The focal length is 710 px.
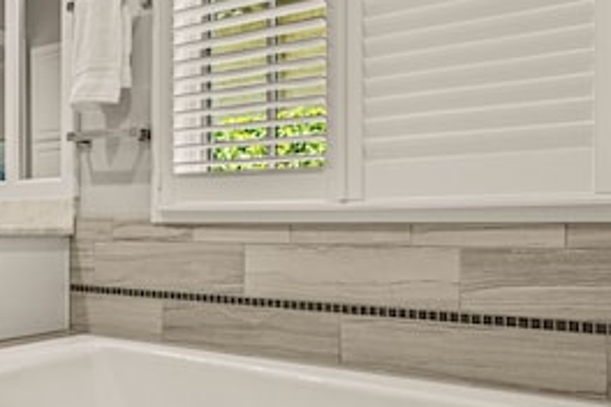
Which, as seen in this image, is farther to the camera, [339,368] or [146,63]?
[146,63]

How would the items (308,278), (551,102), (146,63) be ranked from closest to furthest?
(551,102), (308,278), (146,63)

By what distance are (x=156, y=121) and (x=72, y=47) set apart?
1.53 feet

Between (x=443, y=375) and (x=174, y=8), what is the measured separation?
1.32 m

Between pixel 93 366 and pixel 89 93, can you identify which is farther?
pixel 89 93

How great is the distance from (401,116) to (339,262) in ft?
1.31

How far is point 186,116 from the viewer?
2129mm

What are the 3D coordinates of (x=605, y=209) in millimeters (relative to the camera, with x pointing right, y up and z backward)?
(603, -18, -1559)

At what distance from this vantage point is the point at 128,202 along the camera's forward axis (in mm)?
2268

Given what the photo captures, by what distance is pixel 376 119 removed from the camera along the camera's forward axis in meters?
1.82

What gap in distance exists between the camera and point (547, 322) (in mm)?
1610

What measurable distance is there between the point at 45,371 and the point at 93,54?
3.45 ft

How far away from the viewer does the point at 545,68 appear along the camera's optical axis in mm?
1620

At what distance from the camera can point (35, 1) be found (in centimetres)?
258

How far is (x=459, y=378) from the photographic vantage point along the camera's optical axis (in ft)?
5.53

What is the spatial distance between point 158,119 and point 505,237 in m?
1.09

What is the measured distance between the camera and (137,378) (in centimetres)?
185

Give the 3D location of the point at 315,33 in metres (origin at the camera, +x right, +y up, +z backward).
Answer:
(0.02, 0.44, -1.91)

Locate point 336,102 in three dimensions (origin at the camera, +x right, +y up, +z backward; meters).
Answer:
(0.07, 0.25, -1.88)

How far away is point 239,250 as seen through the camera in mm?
2025

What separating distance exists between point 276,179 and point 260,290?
0.31 metres

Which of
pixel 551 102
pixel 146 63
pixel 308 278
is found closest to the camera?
pixel 551 102
